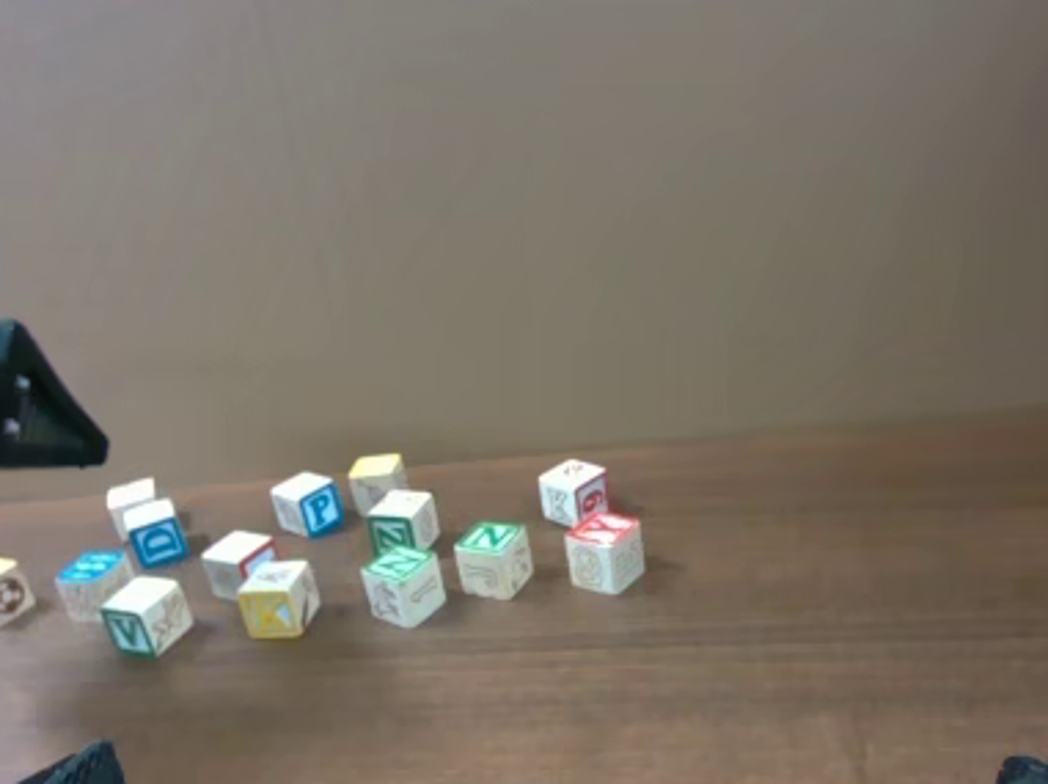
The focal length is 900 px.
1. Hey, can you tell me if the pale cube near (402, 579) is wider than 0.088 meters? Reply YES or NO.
NO.
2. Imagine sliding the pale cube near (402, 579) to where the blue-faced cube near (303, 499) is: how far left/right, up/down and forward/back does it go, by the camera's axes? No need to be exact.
Left 0.08 meters, then up 0.04 meters, then forward 0.11 meters.
